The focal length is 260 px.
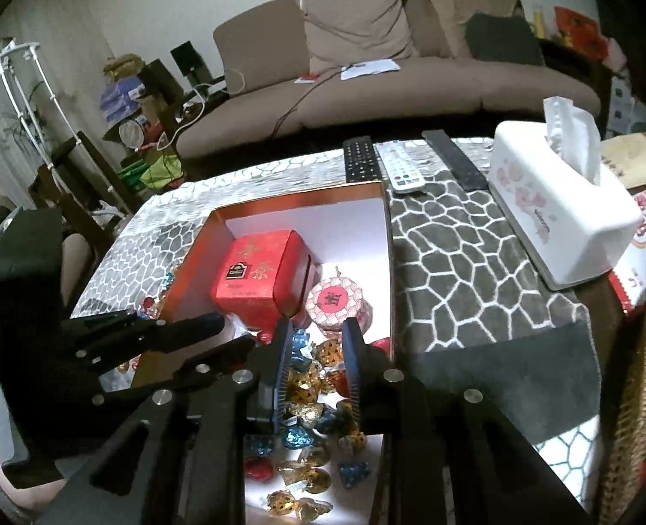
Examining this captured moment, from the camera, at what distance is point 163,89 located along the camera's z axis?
4.224ft

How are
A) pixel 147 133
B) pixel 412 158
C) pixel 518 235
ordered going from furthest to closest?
1. pixel 147 133
2. pixel 412 158
3. pixel 518 235

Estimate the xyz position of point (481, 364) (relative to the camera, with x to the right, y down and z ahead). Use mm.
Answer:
(125, 80, 171)

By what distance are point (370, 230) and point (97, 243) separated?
43.96 inches

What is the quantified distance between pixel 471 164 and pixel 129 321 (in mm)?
415

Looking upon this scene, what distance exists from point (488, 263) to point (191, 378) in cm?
25.9

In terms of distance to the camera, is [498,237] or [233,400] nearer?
[233,400]

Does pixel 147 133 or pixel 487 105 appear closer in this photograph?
pixel 487 105

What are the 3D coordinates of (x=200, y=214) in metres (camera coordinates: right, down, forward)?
(-0.218, -0.086, 0.435)

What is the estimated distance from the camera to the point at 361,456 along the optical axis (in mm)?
150

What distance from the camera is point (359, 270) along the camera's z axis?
10.12 inches

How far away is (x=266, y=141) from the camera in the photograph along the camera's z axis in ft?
2.95

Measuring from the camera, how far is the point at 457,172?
0.30 metres

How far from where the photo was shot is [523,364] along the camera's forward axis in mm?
156

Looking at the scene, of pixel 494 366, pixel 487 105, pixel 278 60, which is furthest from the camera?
pixel 278 60

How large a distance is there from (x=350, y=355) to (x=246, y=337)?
0.298 ft

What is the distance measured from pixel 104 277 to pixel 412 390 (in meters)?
0.61

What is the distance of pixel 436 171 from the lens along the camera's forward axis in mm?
327

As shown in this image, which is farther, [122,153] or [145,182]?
[122,153]

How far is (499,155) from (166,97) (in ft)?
6.64

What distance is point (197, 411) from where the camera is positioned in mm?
65

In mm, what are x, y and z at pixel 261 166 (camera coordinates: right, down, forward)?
(-120, -188, 483)

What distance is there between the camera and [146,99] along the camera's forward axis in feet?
4.03
